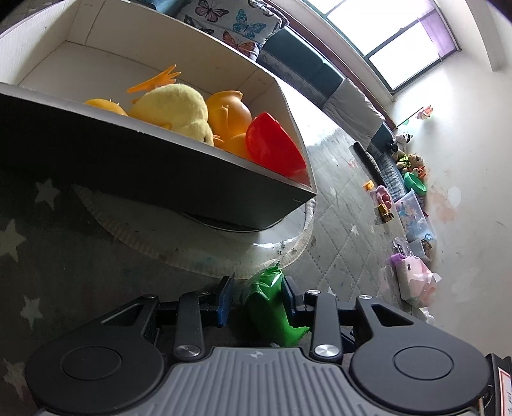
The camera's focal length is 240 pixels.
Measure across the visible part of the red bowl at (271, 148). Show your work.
Physical size ≈ 5.0 cm
Edges: (251, 122), (294, 177)
Size in pixels = √((294 - 251)² + (177 - 122)²) = 70 px
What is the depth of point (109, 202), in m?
0.141
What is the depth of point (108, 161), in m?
0.111
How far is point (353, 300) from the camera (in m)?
0.277
